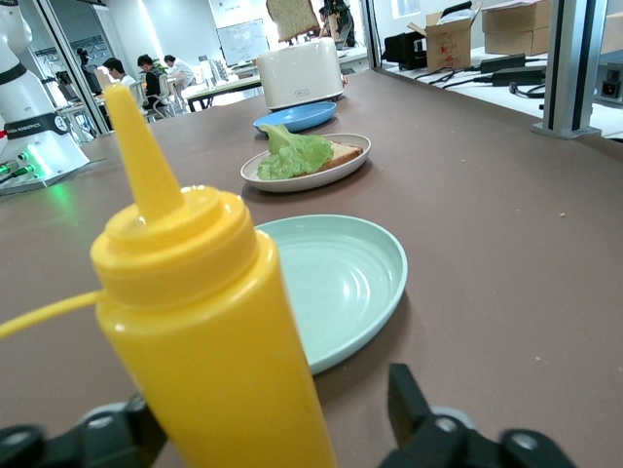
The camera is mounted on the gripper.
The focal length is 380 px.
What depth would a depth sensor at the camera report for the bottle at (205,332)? Approx. 0.079 m
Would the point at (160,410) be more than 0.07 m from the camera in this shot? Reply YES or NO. YES
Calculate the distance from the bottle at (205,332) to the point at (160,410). Approx. 0.032 m
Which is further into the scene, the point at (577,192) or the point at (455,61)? The point at (455,61)
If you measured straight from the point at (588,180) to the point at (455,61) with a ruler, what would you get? Approx. 0.942 m
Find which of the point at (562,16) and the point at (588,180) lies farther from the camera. The point at (562,16)
